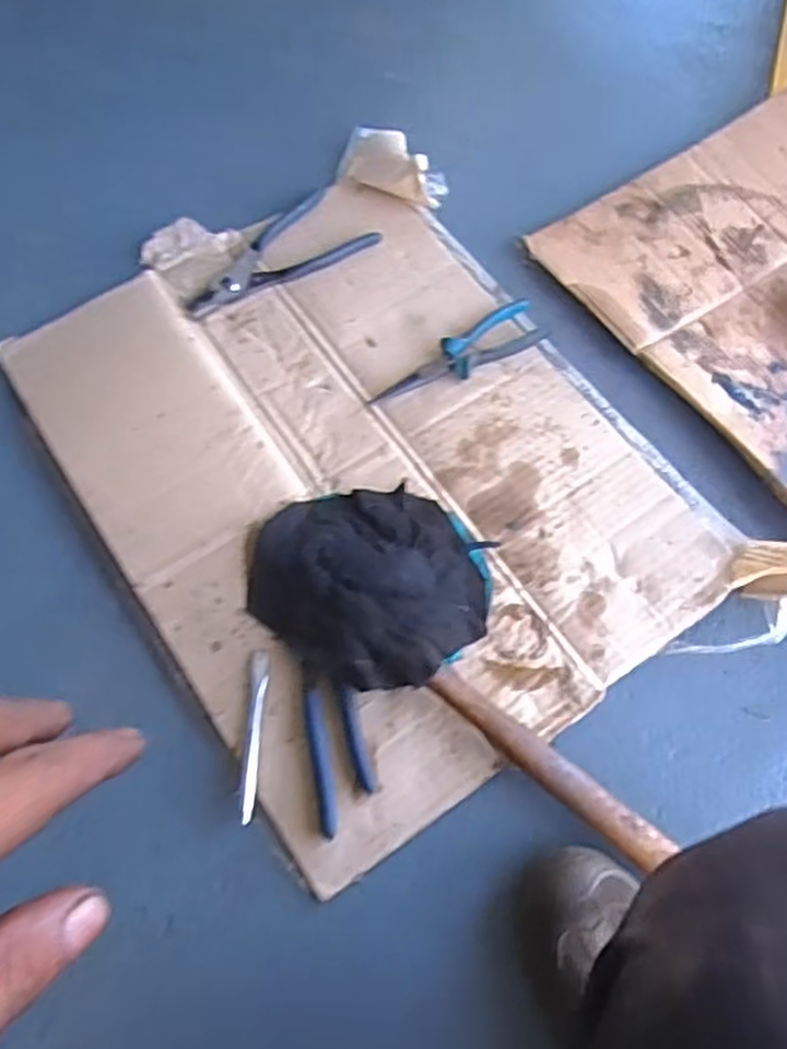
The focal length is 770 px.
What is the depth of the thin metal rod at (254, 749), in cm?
58.7
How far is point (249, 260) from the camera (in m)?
0.783
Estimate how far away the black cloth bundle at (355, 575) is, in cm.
62.9
